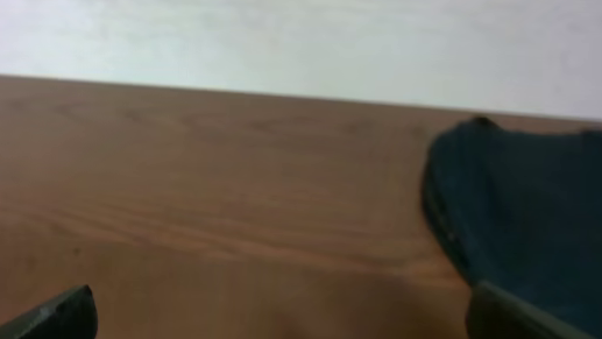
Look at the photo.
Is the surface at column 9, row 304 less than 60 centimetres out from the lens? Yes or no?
yes

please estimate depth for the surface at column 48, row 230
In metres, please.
approximately 0.356 metres

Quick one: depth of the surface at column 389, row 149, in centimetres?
approximately 49.2 centimetres

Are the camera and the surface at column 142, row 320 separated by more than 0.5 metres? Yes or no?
no

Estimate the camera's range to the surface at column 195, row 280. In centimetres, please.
approximately 31.7 centimetres

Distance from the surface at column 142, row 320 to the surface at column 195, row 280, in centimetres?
approximately 5.2 centimetres

